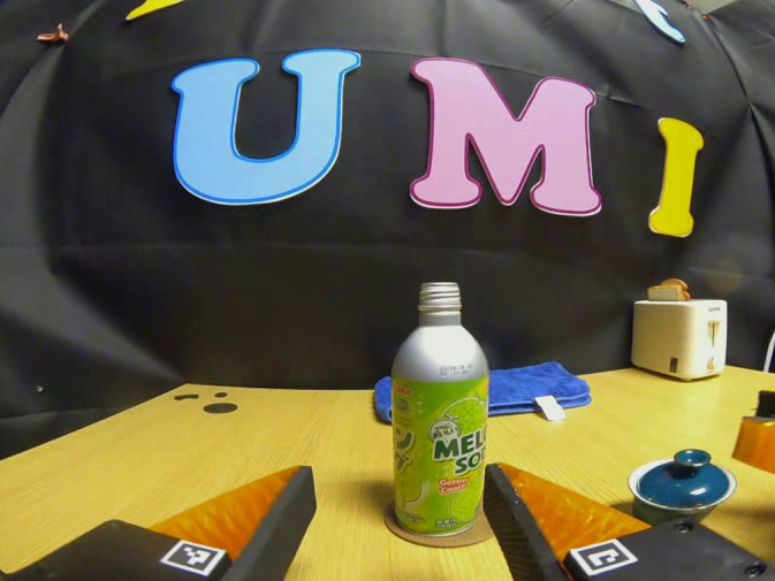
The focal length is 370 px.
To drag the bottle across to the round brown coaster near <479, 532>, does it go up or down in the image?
down

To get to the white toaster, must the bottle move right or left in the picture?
right

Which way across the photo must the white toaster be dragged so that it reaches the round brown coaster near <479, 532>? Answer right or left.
left

